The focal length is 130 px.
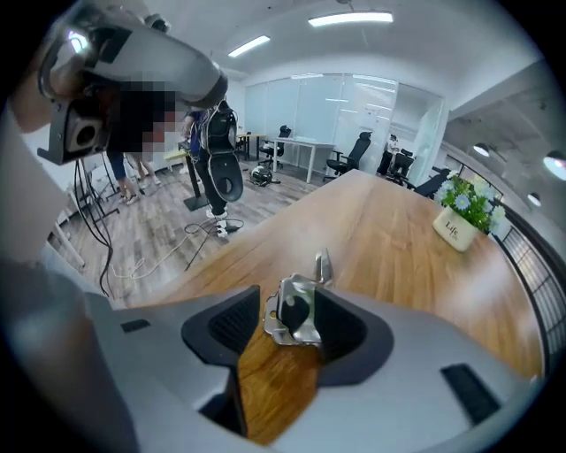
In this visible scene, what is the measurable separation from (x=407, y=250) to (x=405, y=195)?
39.6 centimetres

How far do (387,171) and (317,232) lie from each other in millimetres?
4636

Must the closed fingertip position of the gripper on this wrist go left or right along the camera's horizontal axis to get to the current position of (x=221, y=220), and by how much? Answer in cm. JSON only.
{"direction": "left", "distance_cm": 70.1}

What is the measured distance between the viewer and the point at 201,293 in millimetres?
126

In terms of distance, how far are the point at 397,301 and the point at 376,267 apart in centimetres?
5.7

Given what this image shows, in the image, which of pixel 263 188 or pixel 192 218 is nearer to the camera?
pixel 192 218

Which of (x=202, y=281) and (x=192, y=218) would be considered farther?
(x=192, y=218)

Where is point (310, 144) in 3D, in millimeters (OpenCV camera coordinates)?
(441, -1416, 2177)

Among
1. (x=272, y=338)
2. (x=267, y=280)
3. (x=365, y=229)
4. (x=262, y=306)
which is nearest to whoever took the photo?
(x=272, y=338)

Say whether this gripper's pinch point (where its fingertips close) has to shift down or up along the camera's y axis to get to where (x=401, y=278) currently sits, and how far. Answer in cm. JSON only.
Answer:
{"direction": "down", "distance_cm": 3.0}

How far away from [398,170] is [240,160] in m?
4.575

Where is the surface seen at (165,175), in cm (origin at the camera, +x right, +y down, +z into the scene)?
(-309.4, -121.6, 260.5)

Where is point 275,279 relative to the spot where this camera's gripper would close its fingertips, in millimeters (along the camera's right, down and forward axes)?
(-6, 15, 46)

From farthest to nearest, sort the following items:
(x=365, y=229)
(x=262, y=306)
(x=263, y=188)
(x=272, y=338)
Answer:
1. (x=263, y=188)
2. (x=365, y=229)
3. (x=262, y=306)
4. (x=272, y=338)

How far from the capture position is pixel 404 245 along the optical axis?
0.207 meters

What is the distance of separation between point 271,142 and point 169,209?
258.1cm

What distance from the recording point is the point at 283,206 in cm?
180.7

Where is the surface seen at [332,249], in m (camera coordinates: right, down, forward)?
(0.071, 0.041, 0.195)

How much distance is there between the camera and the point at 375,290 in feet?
0.465

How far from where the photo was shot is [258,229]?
220mm

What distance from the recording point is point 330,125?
98.60 inches

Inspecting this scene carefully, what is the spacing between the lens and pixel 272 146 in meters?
2.915

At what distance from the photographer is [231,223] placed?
1428 mm

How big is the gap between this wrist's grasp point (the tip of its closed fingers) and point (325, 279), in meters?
0.077

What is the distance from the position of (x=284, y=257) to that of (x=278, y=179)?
264.6cm

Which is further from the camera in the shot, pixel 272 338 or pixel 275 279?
pixel 275 279

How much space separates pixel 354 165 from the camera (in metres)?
2.074
